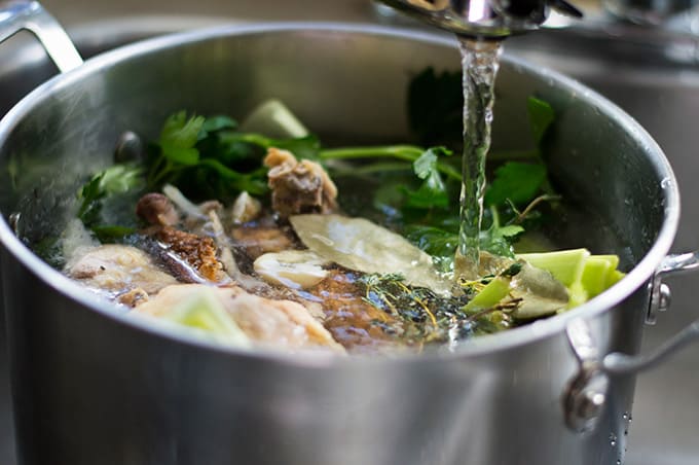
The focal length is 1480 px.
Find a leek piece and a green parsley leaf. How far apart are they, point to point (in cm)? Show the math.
Leek piece: at (208, 318), depth ≈ 55.2 cm
Green parsley leaf: at (436, 107), depth ≈ 79.0 cm
Difference across the image ≈ 14.0 cm
Depth difference = 79.0 - 55.2 = 23.8 cm
Distance = √(difference across the image² + depth difference²) = √(14.0² + 23.8²) = 27.6 cm
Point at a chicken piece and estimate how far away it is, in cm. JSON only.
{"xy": [254, 317], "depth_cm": 57.7}
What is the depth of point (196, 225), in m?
0.72
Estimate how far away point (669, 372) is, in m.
0.87
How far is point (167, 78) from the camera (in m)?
0.78
